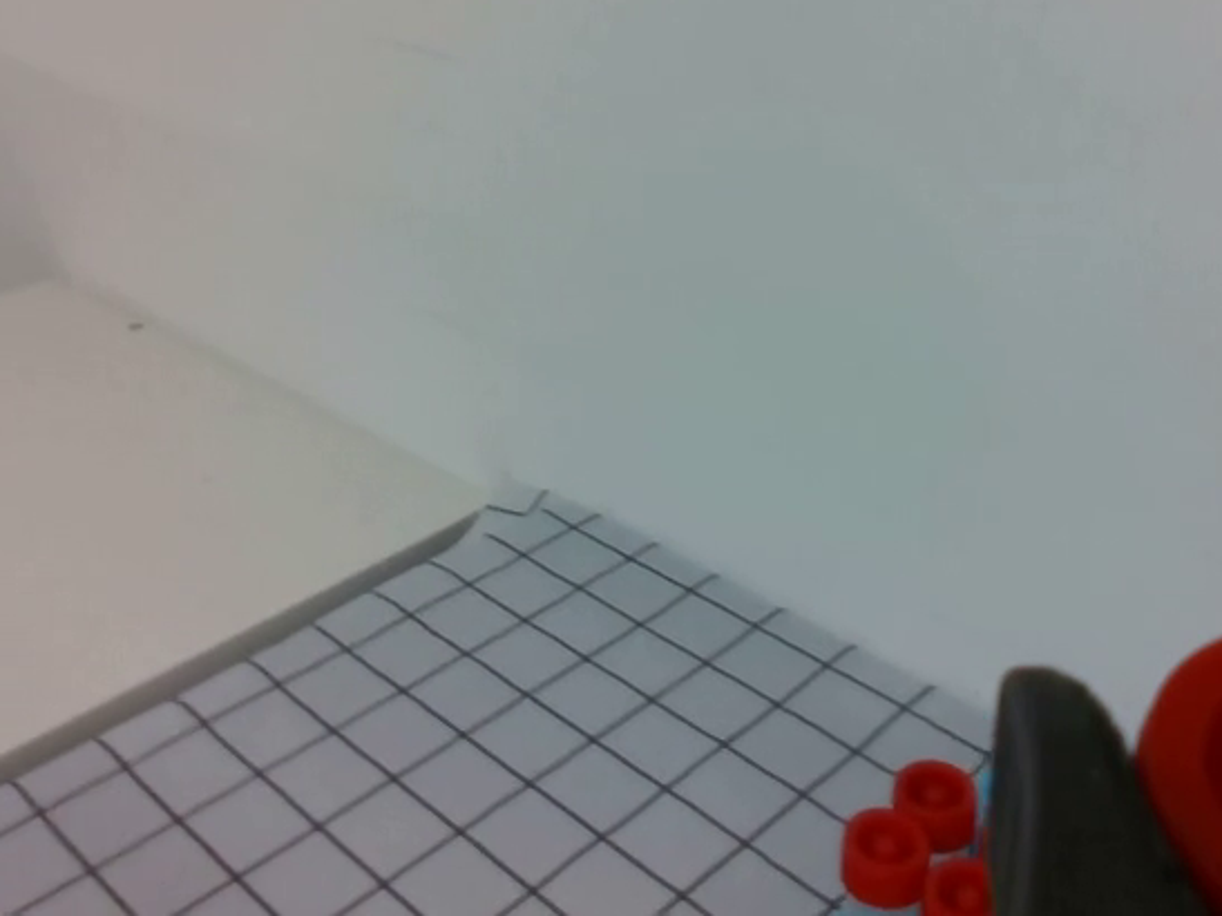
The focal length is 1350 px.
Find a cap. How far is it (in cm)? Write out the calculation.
Location: (885, 847)
Endpoints: (843, 859), (928, 859)
Size in pixels = 928 − 843 = 85 px
Actual size ≈ 2.7 cm
Depth = focal length × actual size ÷ size in pixels = 1350 × 2.7 ÷ 85 = 42.9 cm
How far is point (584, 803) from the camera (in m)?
0.594
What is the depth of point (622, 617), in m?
0.711
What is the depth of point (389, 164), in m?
0.808
